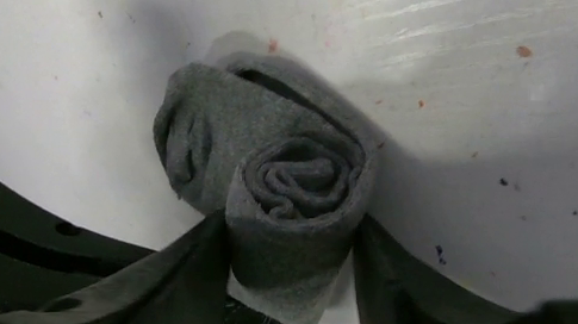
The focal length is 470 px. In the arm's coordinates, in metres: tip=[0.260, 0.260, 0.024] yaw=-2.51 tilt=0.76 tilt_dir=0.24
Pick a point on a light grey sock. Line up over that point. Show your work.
Light grey sock: at (255, 139)
Where the gripper would land: (323, 199)
Gap right in the picture ≈ -0.018 m
Gap up in the picture ≈ 0.023 m
Picture right, in the arm's axes = (cos(yaw), sin(yaw)) = (cos(-2.51), sin(-2.51)) = (-0.807, -0.590)
Picture up, in the arm's axes = (-sin(yaw), cos(yaw)) = (0.590, -0.807)
Move = gap right · picture right + gap up · picture up = -0.018 · (-0.807, -0.590) + 0.023 · (0.590, -0.807) = (0.028, -0.008) m
Goal = tip + move = (0.260, 0.260) + (0.028, -0.008) = (0.288, 0.252) m
Length of the move = √(0.028² + (-0.008)²) = 0.029 m
Lined up already (within 0.02 m)? 0.029 ≥ 0.02, so no
